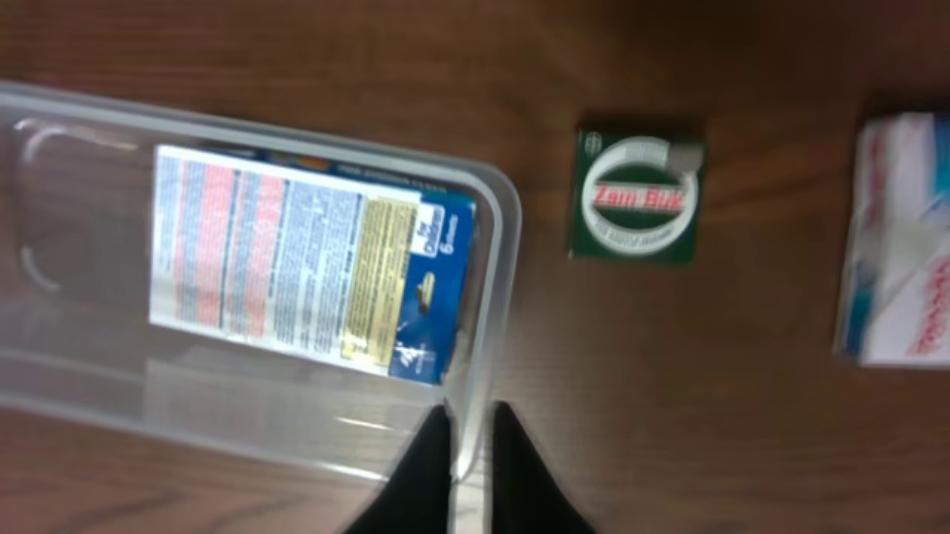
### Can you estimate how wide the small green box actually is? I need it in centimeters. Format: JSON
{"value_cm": 6.2}

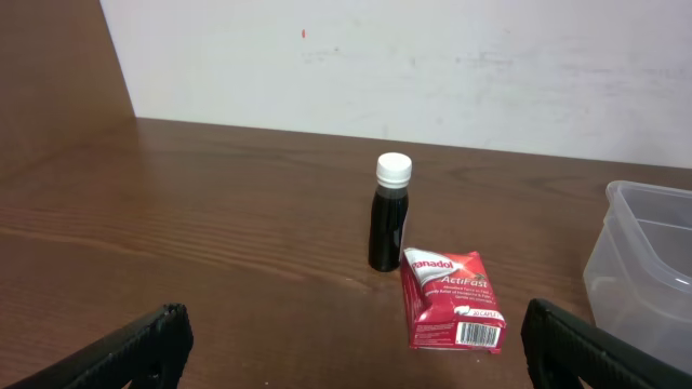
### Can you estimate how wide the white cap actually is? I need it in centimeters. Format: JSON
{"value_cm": 2.8}

